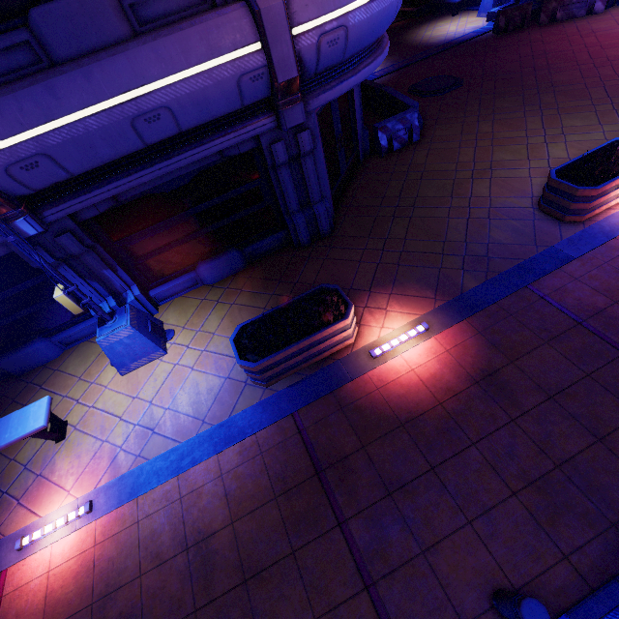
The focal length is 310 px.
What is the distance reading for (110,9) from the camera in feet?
14.3

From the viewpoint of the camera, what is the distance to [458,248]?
691cm

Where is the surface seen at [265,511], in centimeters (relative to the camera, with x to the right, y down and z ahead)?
(-64, 293, 450)

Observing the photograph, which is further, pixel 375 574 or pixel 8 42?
pixel 8 42

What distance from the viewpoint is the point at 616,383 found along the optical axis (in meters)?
4.54

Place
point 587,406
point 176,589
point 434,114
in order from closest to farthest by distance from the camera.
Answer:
1. point 176,589
2. point 587,406
3. point 434,114

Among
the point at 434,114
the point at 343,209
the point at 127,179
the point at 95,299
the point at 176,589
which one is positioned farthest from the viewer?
the point at 434,114

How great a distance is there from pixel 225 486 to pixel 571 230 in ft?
27.2

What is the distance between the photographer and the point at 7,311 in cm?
675

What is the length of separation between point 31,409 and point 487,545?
25.0ft

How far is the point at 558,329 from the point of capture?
524cm

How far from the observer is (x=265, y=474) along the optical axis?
189 inches

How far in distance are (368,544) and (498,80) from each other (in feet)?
51.5

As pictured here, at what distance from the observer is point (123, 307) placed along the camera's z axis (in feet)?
21.4

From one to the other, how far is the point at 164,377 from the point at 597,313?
810cm

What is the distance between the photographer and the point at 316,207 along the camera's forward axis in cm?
766

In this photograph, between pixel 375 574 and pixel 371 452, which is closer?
pixel 375 574

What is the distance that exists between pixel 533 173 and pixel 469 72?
8425mm

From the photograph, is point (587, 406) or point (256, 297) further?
point (256, 297)

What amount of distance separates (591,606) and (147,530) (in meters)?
5.61

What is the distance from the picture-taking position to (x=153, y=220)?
676cm

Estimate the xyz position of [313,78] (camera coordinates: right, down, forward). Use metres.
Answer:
(0.08, -4.16, 5.58)

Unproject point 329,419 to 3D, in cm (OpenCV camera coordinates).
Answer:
(33, 182, 514)
